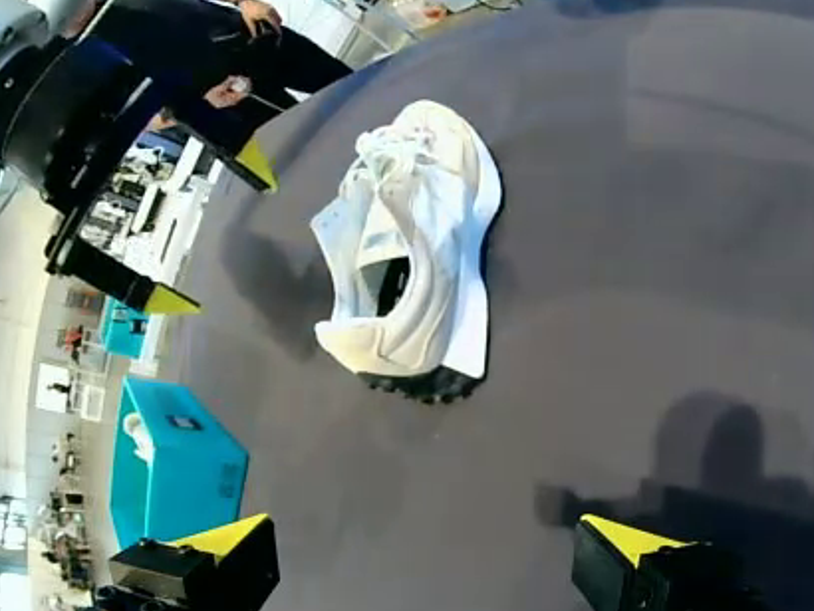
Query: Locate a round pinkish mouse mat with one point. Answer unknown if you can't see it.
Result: unknown
